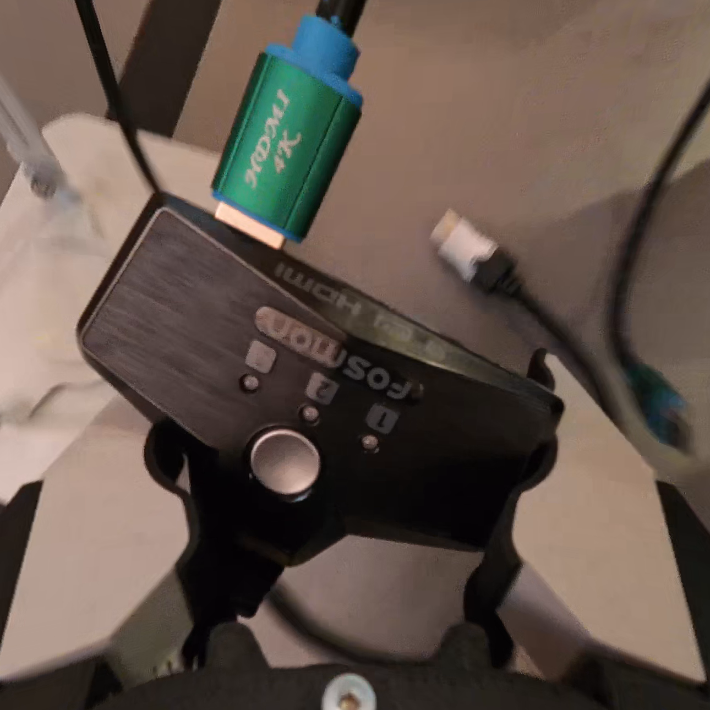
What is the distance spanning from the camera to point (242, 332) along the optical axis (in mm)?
85

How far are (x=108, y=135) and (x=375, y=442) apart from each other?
0.967ft

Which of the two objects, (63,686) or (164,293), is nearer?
(63,686)

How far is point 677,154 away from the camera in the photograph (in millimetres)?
254

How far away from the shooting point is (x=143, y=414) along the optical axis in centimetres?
9.3

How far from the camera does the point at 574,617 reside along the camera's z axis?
58mm

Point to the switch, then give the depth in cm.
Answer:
(319, 394), 8.6 cm

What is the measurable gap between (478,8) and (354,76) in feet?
0.274

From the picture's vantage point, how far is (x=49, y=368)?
0.824 ft

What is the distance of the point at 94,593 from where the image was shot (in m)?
0.061

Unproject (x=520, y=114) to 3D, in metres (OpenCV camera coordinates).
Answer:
(0.095, -0.134, 0.269)

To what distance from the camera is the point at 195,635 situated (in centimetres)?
7.2

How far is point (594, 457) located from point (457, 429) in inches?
1.12

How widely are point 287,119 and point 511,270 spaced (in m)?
0.183

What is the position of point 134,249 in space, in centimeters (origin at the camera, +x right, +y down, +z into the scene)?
(-4.1, -1.9, 8.5)

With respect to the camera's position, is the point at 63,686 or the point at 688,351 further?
the point at 688,351

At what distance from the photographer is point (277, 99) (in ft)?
0.261

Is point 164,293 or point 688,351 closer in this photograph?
point 164,293
